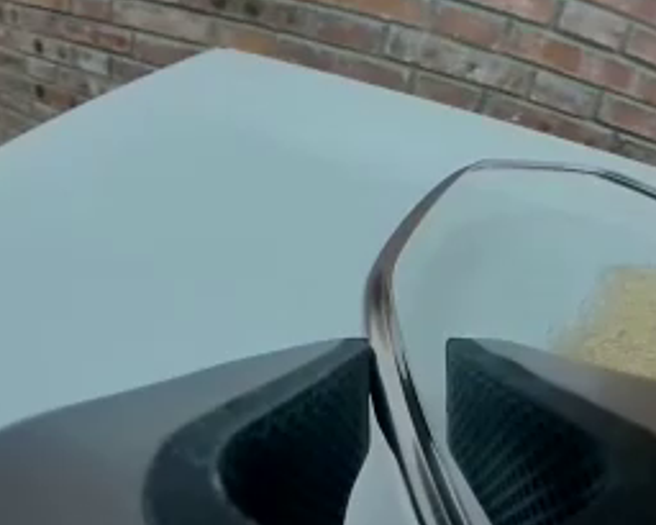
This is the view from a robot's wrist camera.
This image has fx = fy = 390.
<question>Camera distance of the point at (67, 188)? Tell me briefly.</question>
<answer>Seen from the camera, the point at (67, 188) lies at a depth of 22.8 centimeters.</answer>
<question>Camera distance of the point at (475, 57)? Tell me briefly.</question>
<answer>Seen from the camera, the point at (475, 57) lies at a depth of 49.2 centimeters.</answer>
<question>Camera distance of the point at (237, 19)? Tell me briefly.</question>
<answer>Seen from the camera, the point at (237, 19) lies at a depth of 55.7 centimeters.</answer>
<question>Camera distance of the point at (247, 239)? Tell me briefly.</question>
<answer>Seen from the camera, the point at (247, 239) lies at a depth of 22.9 centimeters.</answer>
<question>Camera distance of the point at (160, 285)? Tell me briefly.</question>
<answer>Seen from the camera, the point at (160, 285) lies at a depth of 19.5 centimeters.</answer>
<question>Camera distance of the point at (67, 277)? Tell me briefly.</question>
<answer>Seen from the camera, the point at (67, 277) lies at a depth of 18.5 centimeters.</answer>
